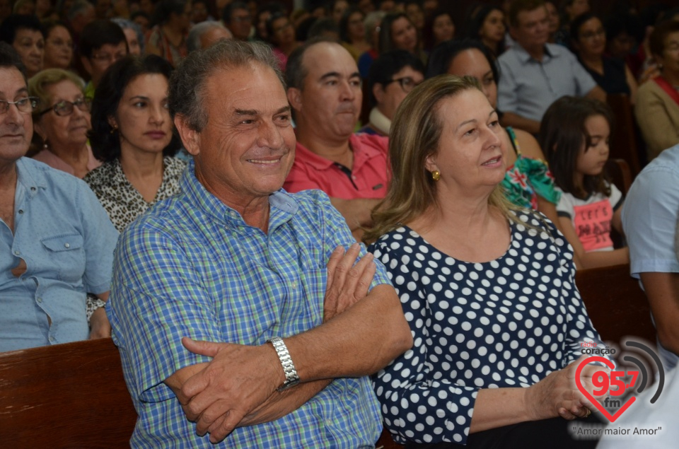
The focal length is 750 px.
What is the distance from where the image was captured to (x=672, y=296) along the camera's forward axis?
206 centimetres

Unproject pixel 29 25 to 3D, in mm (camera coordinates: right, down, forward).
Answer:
(-1913, -1226, 4617)

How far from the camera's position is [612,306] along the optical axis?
8.00 ft

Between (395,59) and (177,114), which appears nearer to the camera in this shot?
(177,114)

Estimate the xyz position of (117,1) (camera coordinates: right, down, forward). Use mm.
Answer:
(-2243, -2247, 7547)

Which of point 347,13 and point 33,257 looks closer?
point 33,257

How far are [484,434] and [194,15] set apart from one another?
727cm

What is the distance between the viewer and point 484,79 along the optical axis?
11.0 feet

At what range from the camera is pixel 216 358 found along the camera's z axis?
4.77ft

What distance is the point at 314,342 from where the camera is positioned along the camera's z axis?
1.55 meters

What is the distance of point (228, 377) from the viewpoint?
4.74 ft

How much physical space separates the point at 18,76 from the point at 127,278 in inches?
39.8

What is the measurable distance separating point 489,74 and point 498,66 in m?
0.29

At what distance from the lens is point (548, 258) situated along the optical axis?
2113 mm

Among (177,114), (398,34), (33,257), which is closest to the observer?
(177,114)

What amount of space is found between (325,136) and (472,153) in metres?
1.13

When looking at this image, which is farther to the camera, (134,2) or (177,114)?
(134,2)

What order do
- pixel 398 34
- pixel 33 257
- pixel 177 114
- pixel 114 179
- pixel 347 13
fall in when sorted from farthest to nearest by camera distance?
pixel 347 13 → pixel 398 34 → pixel 114 179 → pixel 33 257 → pixel 177 114

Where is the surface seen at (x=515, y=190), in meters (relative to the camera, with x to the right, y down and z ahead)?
(0.66, -0.13, 2.81)

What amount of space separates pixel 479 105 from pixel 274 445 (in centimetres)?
113

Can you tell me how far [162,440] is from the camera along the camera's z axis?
157 cm

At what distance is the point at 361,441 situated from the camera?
5.50 ft

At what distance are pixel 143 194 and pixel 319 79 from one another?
0.91 meters
